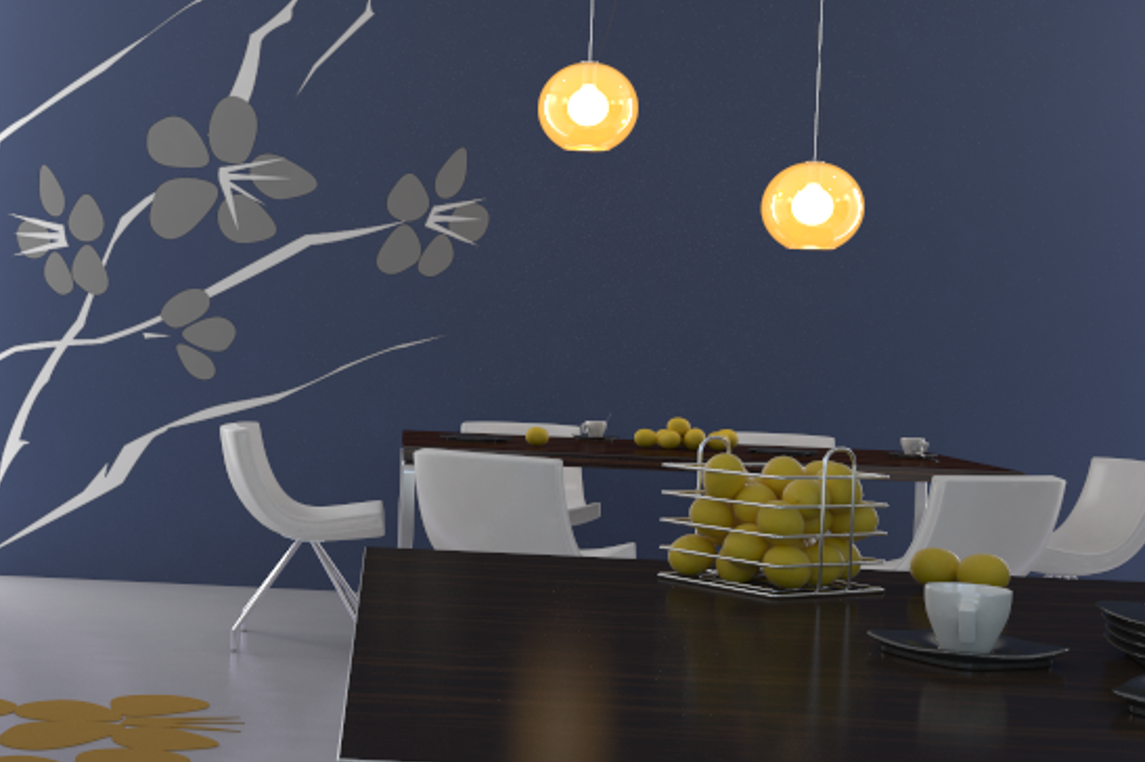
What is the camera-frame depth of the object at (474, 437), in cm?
672.7
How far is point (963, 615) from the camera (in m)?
1.728
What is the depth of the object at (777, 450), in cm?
664.1
